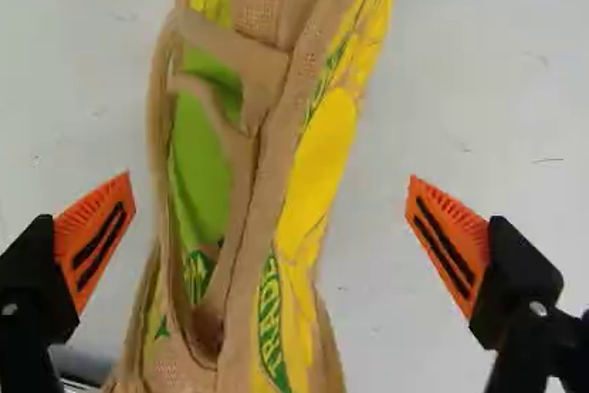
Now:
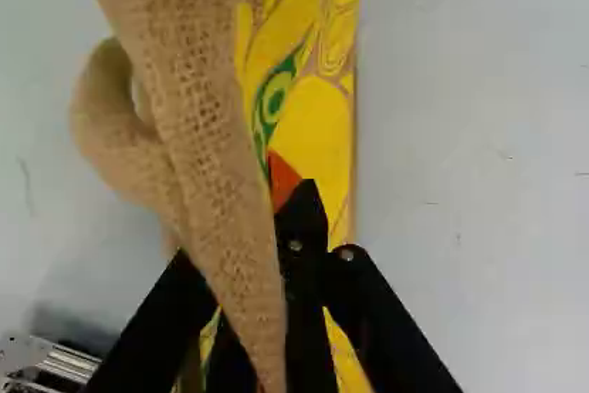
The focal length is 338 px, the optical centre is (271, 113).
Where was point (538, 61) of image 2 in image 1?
[481, 54]
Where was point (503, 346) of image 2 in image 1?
hidden
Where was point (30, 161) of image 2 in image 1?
[0, 189]
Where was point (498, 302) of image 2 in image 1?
hidden
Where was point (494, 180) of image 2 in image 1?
[455, 174]
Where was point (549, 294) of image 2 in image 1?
hidden
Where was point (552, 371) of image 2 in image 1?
hidden
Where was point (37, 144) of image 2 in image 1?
[5, 171]
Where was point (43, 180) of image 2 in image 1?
[13, 207]
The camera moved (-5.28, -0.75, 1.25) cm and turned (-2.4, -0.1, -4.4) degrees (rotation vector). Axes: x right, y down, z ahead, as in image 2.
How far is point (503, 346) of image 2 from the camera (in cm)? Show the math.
Match in image 1: hidden, so can't triangulate
Depth by eye ≈ 53.6 cm
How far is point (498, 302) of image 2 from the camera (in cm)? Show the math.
Match in image 1: hidden, so can't triangulate
Depth by eye ≈ 50.9 cm
